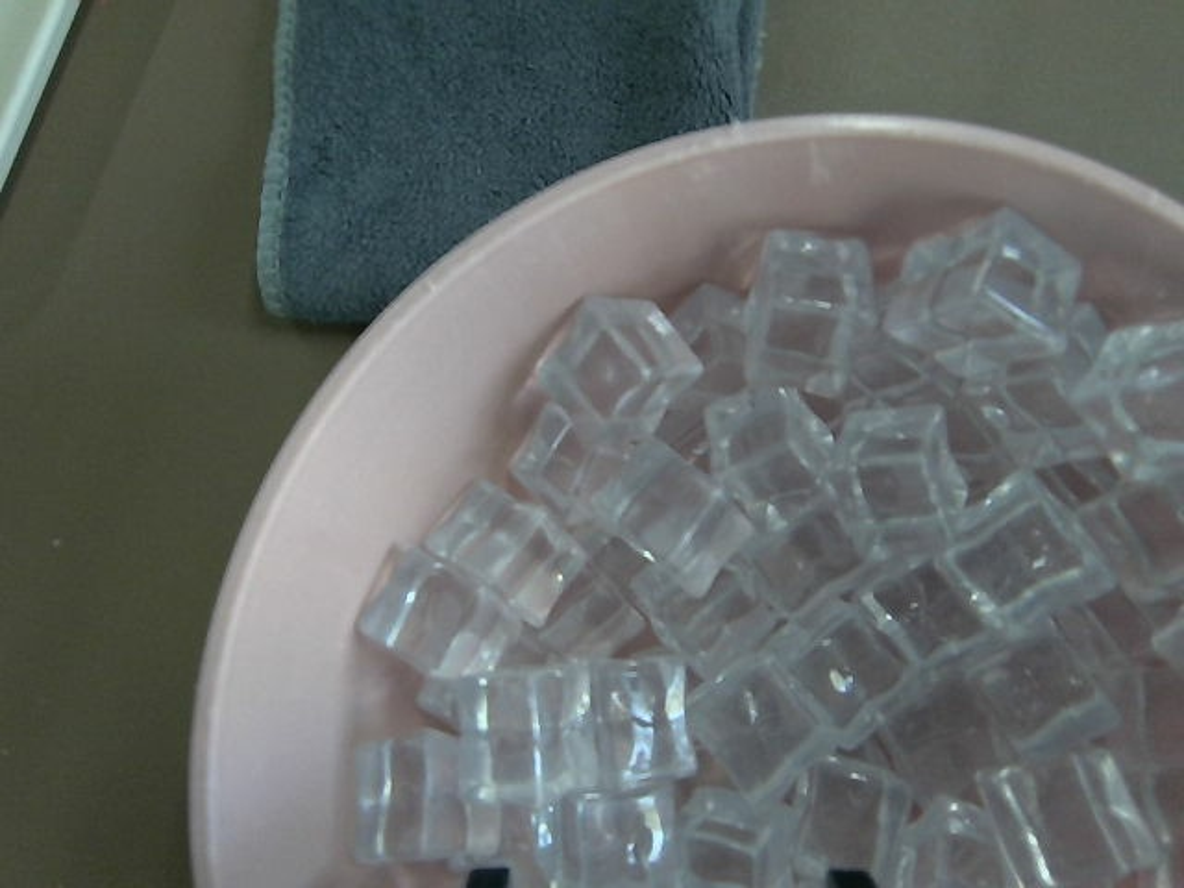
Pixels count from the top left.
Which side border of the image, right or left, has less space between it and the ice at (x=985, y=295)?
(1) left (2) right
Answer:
2
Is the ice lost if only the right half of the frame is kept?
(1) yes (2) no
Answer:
2
